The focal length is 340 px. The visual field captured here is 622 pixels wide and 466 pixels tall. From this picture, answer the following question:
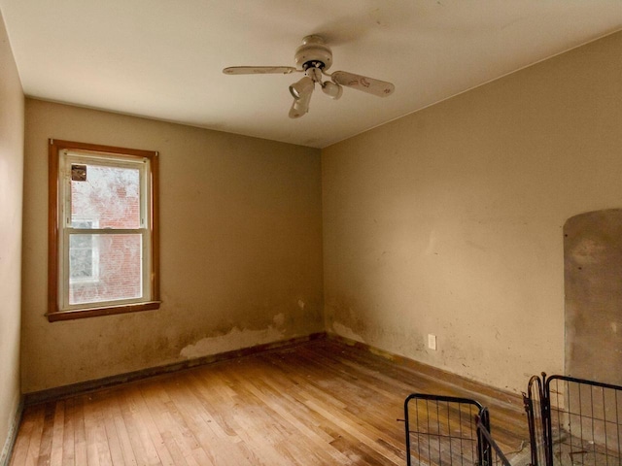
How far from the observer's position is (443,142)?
303 centimetres

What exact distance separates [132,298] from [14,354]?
3.19ft

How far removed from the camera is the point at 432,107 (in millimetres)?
3117

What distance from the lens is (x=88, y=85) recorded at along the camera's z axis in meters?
2.62

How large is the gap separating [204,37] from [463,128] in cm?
211

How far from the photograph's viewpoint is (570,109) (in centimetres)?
225

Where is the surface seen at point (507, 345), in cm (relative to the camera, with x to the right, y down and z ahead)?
(148, 85, 258)

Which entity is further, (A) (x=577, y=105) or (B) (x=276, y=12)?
(A) (x=577, y=105)

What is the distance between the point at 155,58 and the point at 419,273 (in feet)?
9.01

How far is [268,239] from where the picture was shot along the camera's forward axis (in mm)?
4031

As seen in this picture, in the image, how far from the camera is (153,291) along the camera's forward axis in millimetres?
3285

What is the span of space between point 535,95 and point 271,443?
9.68ft

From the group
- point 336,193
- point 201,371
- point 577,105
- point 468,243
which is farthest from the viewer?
point 336,193

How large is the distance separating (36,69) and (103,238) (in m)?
1.39

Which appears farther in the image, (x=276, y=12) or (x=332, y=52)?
(x=332, y=52)

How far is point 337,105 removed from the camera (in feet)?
10.1

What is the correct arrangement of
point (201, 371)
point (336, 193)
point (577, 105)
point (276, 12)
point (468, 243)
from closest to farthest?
point (276, 12)
point (577, 105)
point (468, 243)
point (201, 371)
point (336, 193)

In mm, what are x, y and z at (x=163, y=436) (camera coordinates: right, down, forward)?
(-967, 1337, 2244)

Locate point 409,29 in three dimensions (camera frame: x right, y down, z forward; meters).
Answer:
(0.58, -1.19, 2.01)

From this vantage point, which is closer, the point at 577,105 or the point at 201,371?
the point at 577,105

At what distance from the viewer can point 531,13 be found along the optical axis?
6.09ft

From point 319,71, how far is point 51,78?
6.47 ft

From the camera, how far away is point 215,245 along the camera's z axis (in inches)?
144
